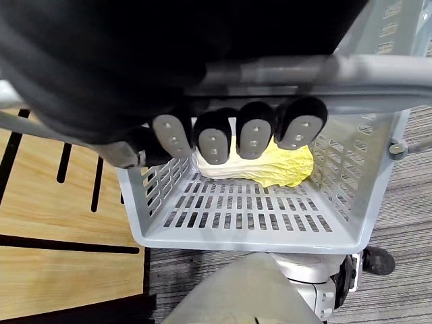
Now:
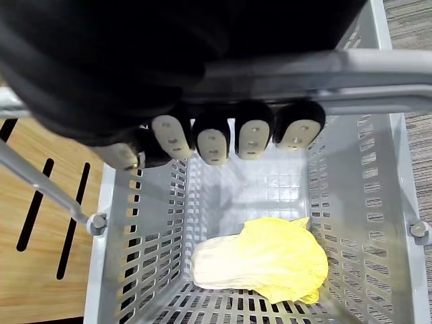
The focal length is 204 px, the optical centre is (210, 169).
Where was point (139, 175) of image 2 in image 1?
hidden
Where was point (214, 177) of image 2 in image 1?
hidden
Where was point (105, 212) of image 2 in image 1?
hidden
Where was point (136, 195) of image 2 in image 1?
hidden
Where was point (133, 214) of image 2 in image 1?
hidden
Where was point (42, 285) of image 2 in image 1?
[80, 214]
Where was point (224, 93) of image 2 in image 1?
on the gripper
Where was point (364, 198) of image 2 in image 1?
hidden
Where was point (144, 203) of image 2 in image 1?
hidden
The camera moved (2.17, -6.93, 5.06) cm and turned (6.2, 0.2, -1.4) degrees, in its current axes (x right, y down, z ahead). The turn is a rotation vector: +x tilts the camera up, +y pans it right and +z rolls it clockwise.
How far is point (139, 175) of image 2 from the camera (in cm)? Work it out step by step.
Match in image 1: hidden, so can't triangulate
Estimated depth ≈ 23.3 cm
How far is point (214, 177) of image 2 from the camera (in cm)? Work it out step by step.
Match in image 1: hidden, so can't triangulate
Estimated depth ≈ 37.3 cm
